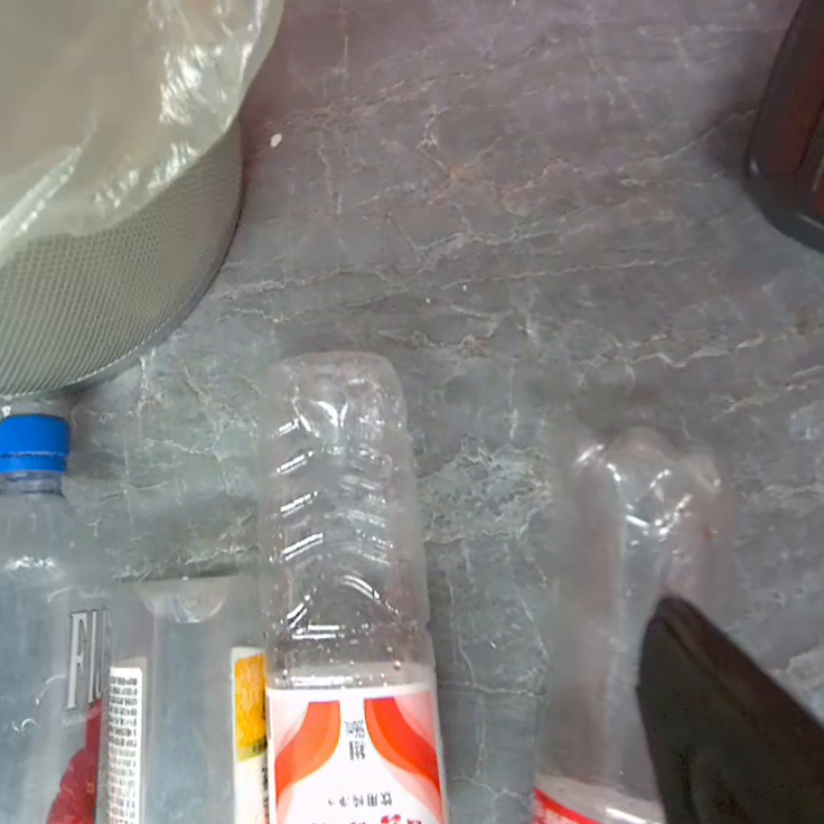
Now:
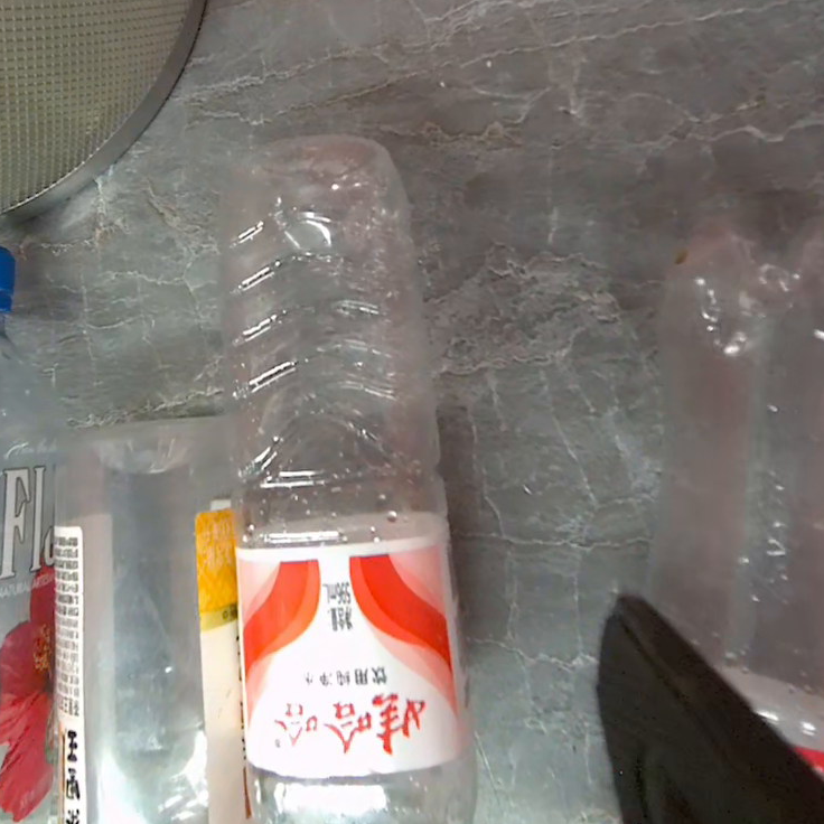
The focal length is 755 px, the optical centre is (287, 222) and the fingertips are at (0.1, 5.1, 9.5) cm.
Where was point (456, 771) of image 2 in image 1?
out of view
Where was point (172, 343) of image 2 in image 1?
[201, 505]
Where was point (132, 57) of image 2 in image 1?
[185, 265]
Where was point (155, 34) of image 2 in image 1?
[202, 245]
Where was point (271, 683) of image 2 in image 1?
[298, 806]
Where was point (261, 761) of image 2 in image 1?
out of view
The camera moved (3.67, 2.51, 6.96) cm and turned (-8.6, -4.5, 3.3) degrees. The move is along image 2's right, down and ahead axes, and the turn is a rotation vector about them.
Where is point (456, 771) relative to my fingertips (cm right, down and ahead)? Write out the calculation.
In image 1: out of view, so can't triangulate
Estimated depth ≈ 18.7 cm
Right of the camera ≈ 4.2 cm
Down from the camera ≈ 12.7 cm
Offset = (right, down, depth) − fingertips = (4.2, 12.7, 18.7) − (0.1, 5.1, 9.5) = (4.1, 7.6, 9.2) cm
Between the fingers? no
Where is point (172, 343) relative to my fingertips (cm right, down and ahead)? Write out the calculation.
In image 1: (201, 505)
Lens distortion: small
Without the rotation = (201, 505) rotated by (8.6, 4.5, -3.3) degrees = (276, 383)
Parallax in x = 276 − 172 = 104 px
Pixels from centre = 276 − 287 = -11 px
Depth = (focal length × move right − pixels from centre × move ahead) / parallax = (755 × 3.67 − (-11) × 6.96) / 104 = (2770.85 − (-76.56)) / 104 = 2847.41 / 104 = 27.4 cm
Right of the camera ≈ -4.2 cm
Down from the camera ≈ 4.1 cm
Offset = (right, down, depth) − fingertips = (-4.2, 4.1, 27.4) − (0.1, 5.1, 9.5) = (-4.3, -1.0, 17.9) cm
Between the fingers? no
